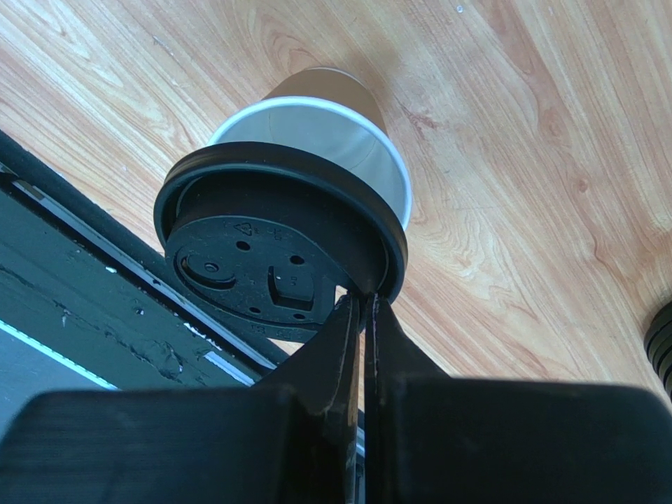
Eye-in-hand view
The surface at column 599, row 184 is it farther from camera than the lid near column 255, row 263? Yep
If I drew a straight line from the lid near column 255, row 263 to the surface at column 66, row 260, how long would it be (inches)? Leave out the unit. 10.3
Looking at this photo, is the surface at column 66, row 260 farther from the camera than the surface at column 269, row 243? Yep
